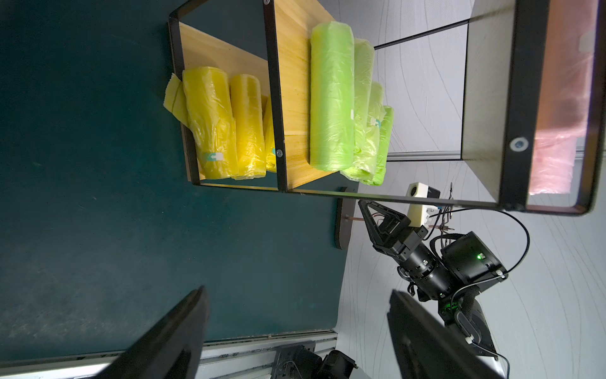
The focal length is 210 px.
### how much do we shift the wrist sideways to center the fingers on the yellow roll @ (x=205, y=81)
I need it in centimetres. Use a full sentence.
The TCP must translate sideways to align with the yellow roll @ (x=205, y=81), by 11.1 centimeters to the left.

### Q: lateral offset of the lime green roll @ (x=360, y=172) from the end effector's fingertips. I need it in centimetres. Use a full sentence.
Measured left/right from the fingertips, the lime green roll @ (x=360, y=172) sits 8.5 centimeters to the right.

### Compute the distance along the gripper's forward axis from the finger tips to the lime green roll @ (x=360, y=172). I need it in centimetres. Use a full sentence.
Along the gripper's pointing direction, the lime green roll @ (x=360, y=172) lies ahead of the fingertips by 20.9 centimeters.

